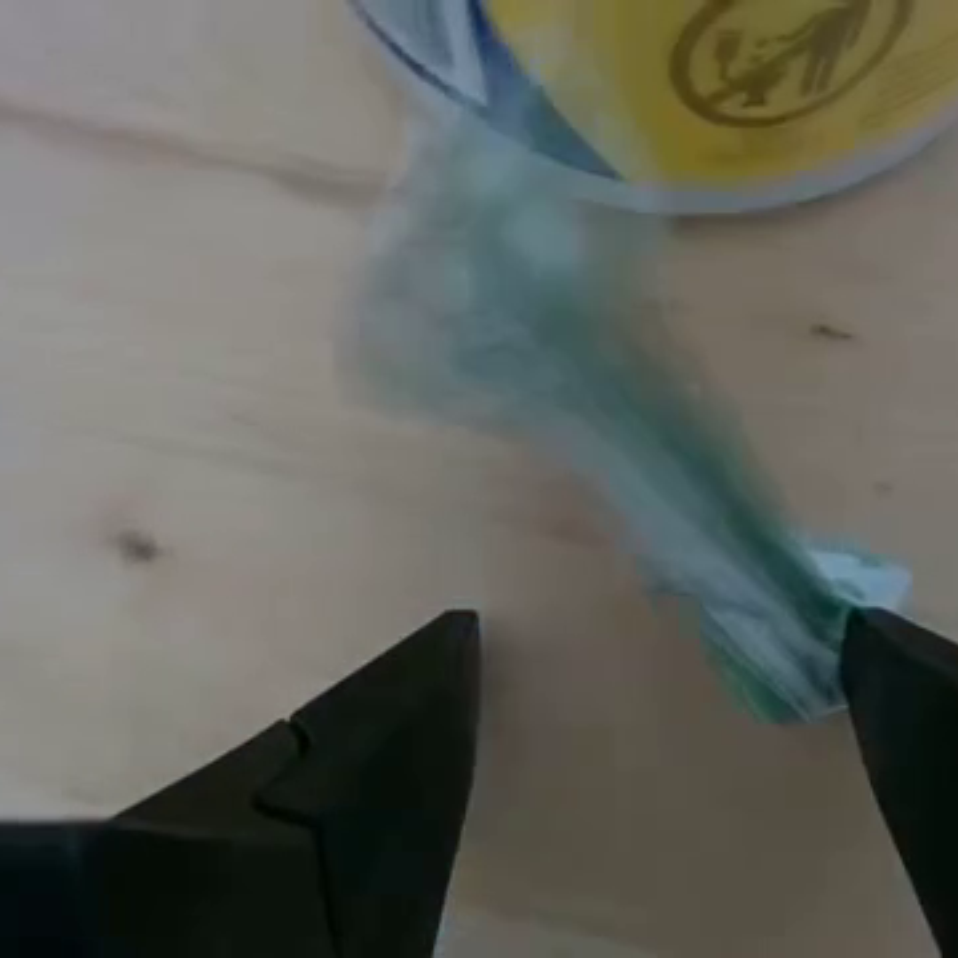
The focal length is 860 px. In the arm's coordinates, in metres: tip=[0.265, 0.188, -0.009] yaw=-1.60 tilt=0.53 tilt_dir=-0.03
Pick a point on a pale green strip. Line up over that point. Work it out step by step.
Pale green strip: at (600, 453)
Spot straight below the gripper: (657, 637)
Error right in the picture ≈ -0.008 m
Error up in the picture ≈ 0.025 m
Picture right, in the arm's axes = (cos(yaw), sin(yaw)) = (cos(-1.60), sin(-1.60)) = (-0.029, -1.000)
Picture up, in the arm's axes = (-sin(yaw), cos(yaw)) = (1.000, -0.029)
Move = error right · picture right + error up · picture up = -0.008 · (-0.029, -1.000) + 0.025 · (1.000, -0.029) = (0.025, 0.007) m
Target = tip + move = (0.265, 0.188) + (0.025, 0.007) = (0.290, 0.195) m
Length of the move = √(0.025² + 0.007²) = 0.026 m
Lined up already (within 0.02 m)? 0.026 ≥ 0.02, so no
